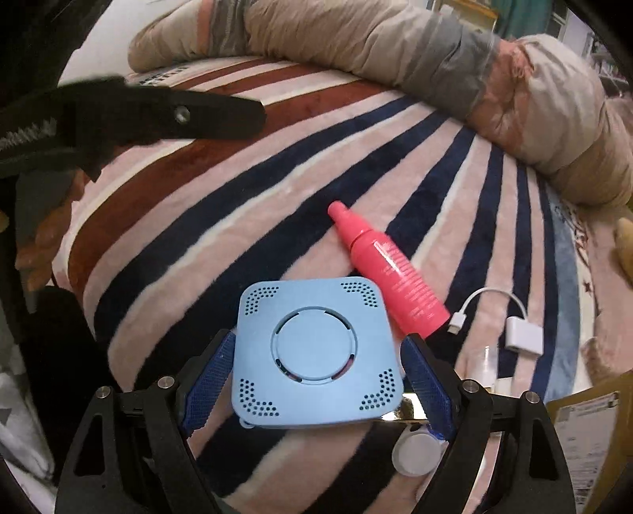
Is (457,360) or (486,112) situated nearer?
(457,360)

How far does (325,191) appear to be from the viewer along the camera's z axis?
0.691 ft

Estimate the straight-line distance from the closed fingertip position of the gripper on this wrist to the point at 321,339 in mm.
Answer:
15

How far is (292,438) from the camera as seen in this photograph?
0.379ft

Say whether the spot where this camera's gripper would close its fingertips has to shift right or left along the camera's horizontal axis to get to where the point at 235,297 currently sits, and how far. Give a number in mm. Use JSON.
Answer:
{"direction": "left", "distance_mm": 54}

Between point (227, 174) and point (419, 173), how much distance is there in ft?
0.688

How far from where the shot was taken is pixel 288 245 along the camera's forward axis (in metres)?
0.178

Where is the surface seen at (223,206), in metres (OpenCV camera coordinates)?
(-0.078, -0.053, 0.190)

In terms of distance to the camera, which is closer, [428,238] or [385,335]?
[385,335]

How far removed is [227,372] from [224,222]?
0.404ft

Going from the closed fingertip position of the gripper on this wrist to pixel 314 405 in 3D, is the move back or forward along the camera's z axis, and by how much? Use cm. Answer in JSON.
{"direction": "back", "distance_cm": 3.6}

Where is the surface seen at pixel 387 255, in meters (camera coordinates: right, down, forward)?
(0.047, -0.009, 0.155)

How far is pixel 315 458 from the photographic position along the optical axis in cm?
11.0

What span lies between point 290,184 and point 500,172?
1.188ft

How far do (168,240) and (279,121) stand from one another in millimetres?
210

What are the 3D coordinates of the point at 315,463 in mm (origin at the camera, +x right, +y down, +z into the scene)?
(-1, 113, 108)

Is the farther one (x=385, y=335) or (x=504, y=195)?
(x=504, y=195)

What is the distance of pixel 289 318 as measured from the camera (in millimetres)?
123

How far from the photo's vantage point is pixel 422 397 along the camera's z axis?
7.9cm

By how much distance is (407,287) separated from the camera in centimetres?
14.6

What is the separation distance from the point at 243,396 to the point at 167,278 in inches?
4.22

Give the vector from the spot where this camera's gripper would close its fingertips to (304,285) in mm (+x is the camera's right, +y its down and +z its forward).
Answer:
(-8, -28, 6)

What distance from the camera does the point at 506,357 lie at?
5.91 inches

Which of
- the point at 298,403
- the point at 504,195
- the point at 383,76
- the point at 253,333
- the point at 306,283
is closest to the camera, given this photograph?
the point at 298,403

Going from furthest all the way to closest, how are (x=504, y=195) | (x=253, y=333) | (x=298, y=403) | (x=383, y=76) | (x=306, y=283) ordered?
(x=383, y=76) → (x=504, y=195) → (x=306, y=283) → (x=253, y=333) → (x=298, y=403)

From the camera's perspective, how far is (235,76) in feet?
1.190

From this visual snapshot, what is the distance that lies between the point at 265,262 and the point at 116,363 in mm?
137
